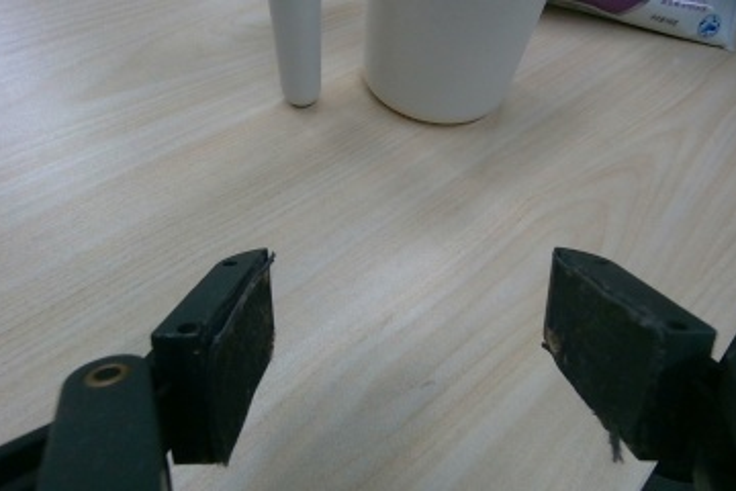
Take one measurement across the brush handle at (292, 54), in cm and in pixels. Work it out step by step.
Actual size ≈ 1.7 cm
Edges: (277, 54), (319, 54)
Size in the image = 319 − 277 = 42 px
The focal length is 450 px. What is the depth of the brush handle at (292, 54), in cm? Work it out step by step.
Depth = focal length × actual size / size in the image = 450 × 1.7 / 42 = 18.2 cm
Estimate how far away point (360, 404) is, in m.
0.12
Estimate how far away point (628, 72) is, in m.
0.24
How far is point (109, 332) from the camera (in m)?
0.13
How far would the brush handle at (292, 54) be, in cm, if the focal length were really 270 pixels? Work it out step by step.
Depth = focal length × actual size / size in the image = 270 × 1.7 / 42 = 10.9 cm
